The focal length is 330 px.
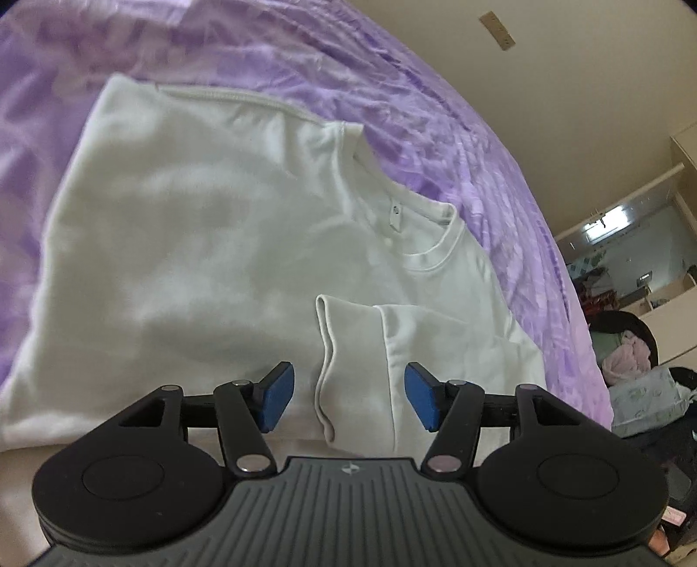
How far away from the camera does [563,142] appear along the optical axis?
1.676m

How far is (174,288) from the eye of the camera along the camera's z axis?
0.142 meters

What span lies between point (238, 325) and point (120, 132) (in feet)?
0.442

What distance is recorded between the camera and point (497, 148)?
888 mm

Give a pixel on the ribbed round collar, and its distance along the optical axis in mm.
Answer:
(431, 257), 328 mm

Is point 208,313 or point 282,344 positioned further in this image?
point 282,344

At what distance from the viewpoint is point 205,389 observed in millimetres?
136

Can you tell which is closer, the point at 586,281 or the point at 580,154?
the point at 580,154

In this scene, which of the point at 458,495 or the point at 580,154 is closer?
the point at 458,495

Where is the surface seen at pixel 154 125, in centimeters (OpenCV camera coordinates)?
(-11.9, -10.2, 15.4)

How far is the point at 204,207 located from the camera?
0.167 metres

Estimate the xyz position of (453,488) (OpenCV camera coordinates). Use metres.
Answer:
(0.020, 0.038, 0.052)

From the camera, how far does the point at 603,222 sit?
2076mm

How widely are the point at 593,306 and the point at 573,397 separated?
13.517 feet

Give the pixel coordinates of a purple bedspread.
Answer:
(436,114)

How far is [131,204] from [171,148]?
4.9 centimetres

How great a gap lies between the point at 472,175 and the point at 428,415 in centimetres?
63.9

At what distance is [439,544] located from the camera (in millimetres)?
39

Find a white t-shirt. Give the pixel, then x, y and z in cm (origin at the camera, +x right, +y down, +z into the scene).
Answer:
(196, 244), at (-8.1, -2.4, 15.8)

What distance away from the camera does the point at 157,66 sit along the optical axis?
0.165 m
